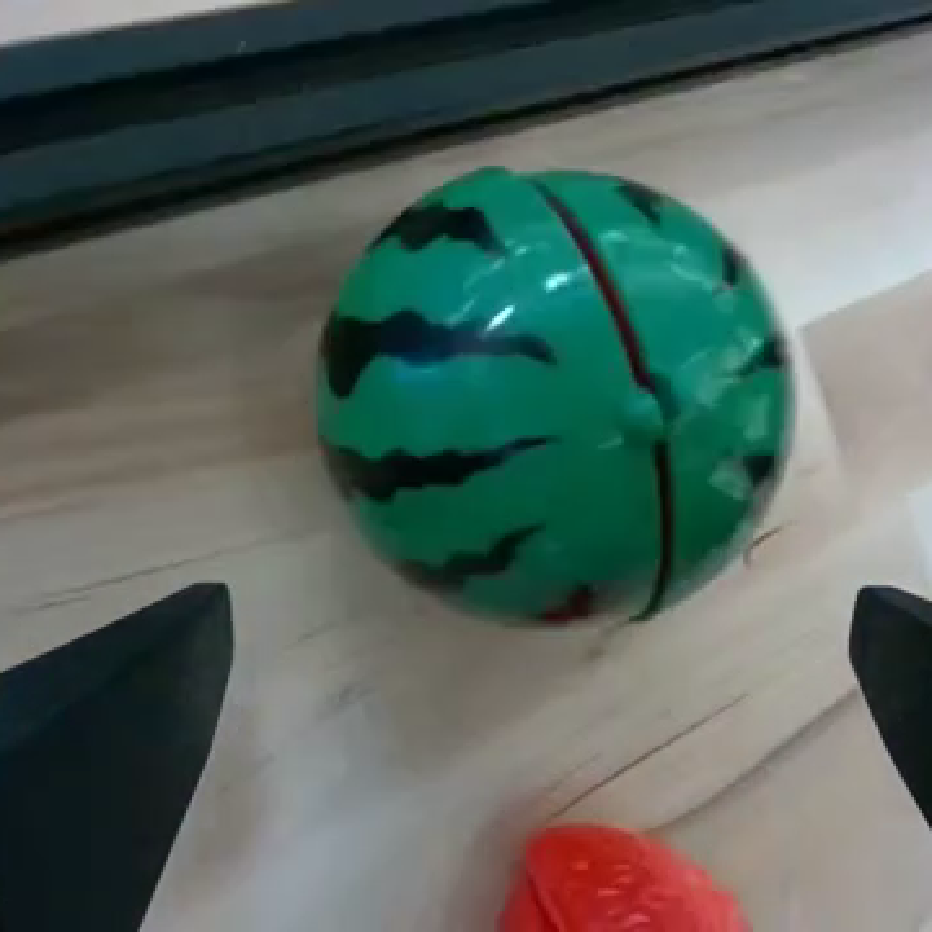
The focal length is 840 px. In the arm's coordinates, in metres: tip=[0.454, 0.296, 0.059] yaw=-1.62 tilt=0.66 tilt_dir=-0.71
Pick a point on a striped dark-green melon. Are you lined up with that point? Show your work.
Striped dark-green melon: at (557, 389)
Spot straight below the gripper: (548, 620)
Offset right in the image: about -0.010 m
Offset up in the image: about 0.026 m
Image right, in the arm's axes = (cos(yaw), sin(yaw)) = (cos(-1.62), sin(-1.62)) = (-0.049, -0.999)
Image up, in the arm's axes = (-sin(yaw), cos(yaw)) = (0.999, -0.049)
Move = offset right * image right + offset up * image up = -0.010 * (-0.049, -0.999) + 0.026 * (0.999, -0.049) = (0.026, 0.009) m
Goal = tip + move = (0.454, 0.296) + (0.026, 0.009) = (0.480, 0.305) m
Distance to move = sqrt(0.026^2 + 0.009^2) = 0.028 m
Lined up (within 0.02 m)? 0.028 >= 0.02, so no
